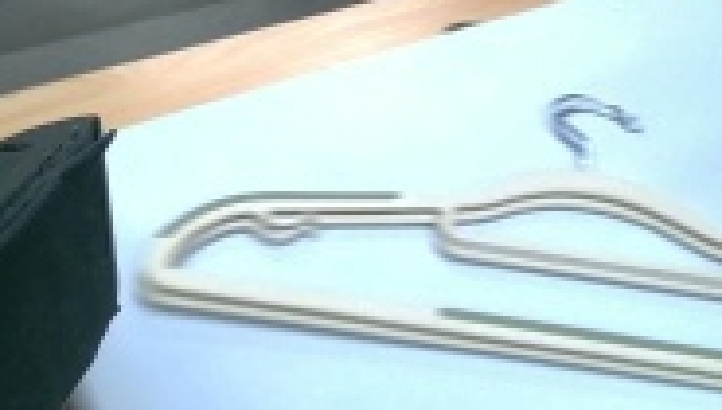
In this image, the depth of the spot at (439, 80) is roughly 542 mm.
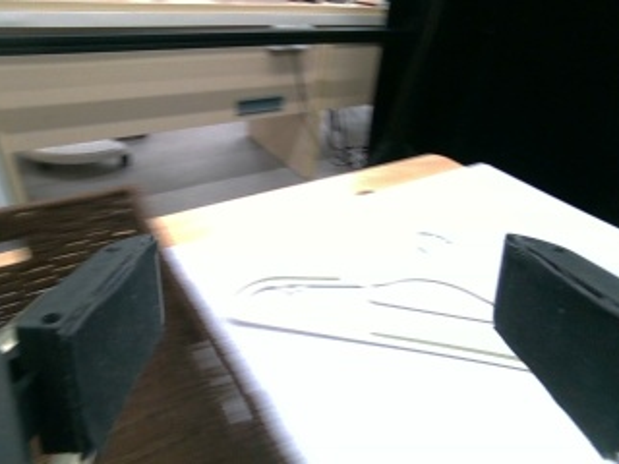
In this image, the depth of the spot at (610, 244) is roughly 589 mm.
